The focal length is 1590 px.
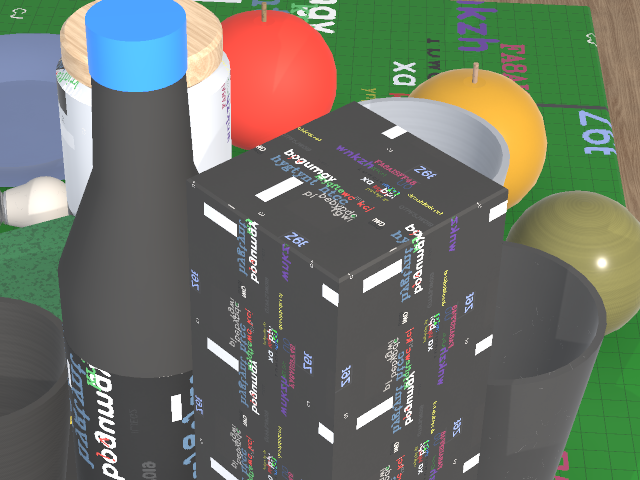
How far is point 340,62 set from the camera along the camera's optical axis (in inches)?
36.04

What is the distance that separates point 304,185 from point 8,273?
258 mm

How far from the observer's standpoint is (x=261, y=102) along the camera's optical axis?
794mm

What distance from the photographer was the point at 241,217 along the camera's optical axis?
1.470ft

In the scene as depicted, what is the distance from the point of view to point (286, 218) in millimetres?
447

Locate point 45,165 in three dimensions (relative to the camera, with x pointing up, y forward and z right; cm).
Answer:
(3.8, 80.6, -13.9)

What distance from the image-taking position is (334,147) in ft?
1.565

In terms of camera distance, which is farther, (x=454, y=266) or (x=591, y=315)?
(x=591, y=315)

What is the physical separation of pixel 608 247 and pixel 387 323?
25.0cm

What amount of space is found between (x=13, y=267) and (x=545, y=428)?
0.247 metres

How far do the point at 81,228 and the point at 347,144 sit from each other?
92mm

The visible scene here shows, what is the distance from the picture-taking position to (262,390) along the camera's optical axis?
47.8 cm

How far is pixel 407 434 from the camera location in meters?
0.486

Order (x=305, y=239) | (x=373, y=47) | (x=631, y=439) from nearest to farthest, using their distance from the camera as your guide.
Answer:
(x=305, y=239), (x=631, y=439), (x=373, y=47)

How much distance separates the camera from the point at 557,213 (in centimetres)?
68.6

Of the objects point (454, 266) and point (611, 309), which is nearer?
point (454, 266)

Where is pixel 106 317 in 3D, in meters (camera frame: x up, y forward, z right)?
(-0.025, 0.506, -0.068)

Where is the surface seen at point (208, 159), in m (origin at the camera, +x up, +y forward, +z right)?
(0.035, 0.700, -0.049)

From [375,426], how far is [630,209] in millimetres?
1453

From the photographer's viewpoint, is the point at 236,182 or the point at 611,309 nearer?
the point at 236,182

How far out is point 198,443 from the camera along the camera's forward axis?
1.715 feet

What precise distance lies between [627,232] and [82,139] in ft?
0.782

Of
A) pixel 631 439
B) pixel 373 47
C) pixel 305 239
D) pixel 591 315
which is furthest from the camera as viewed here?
pixel 373 47
